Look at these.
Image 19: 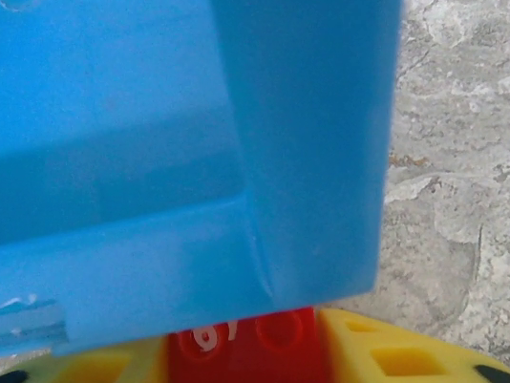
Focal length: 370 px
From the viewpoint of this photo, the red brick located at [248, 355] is 8.1 cm away.
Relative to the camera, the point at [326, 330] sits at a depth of 8.4 cm.
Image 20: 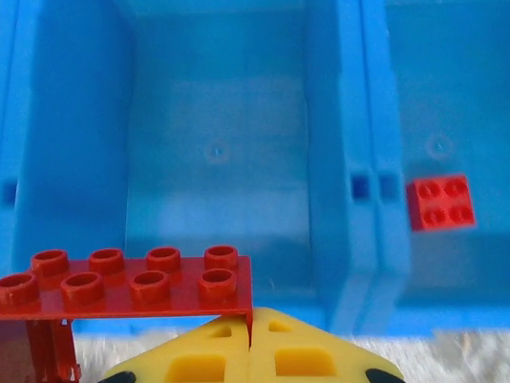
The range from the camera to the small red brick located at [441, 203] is 23.1 cm.
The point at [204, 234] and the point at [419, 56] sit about 19.8 cm from each other.
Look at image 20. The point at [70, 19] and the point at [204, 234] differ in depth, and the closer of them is the point at [70, 19].
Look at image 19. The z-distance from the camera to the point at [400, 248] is 9.9 cm.
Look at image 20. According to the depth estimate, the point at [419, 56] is 26.7 cm from the camera.
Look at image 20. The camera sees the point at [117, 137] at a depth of 24.2 cm.
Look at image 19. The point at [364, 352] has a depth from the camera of 7.0 cm.
